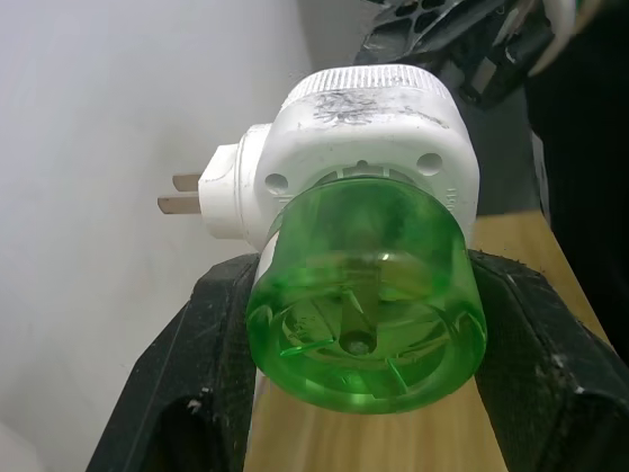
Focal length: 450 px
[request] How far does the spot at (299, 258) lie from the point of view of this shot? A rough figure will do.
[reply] I'd estimate 7 cm.
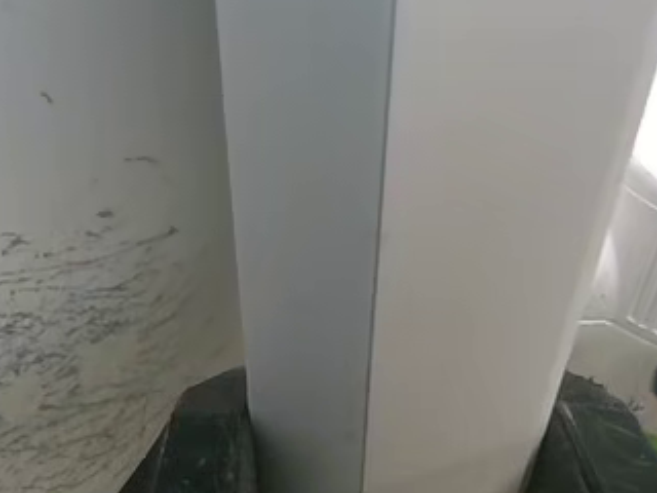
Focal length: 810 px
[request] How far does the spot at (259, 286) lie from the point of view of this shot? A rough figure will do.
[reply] I'd estimate 7 cm.
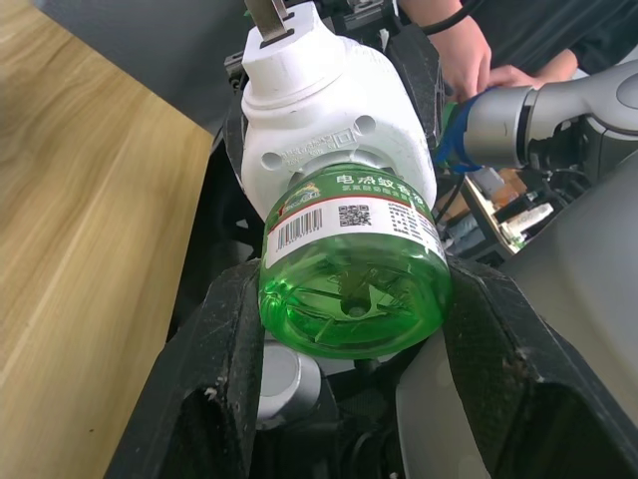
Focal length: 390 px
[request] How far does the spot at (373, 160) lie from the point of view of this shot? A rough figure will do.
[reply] I'd estimate 10 cm.
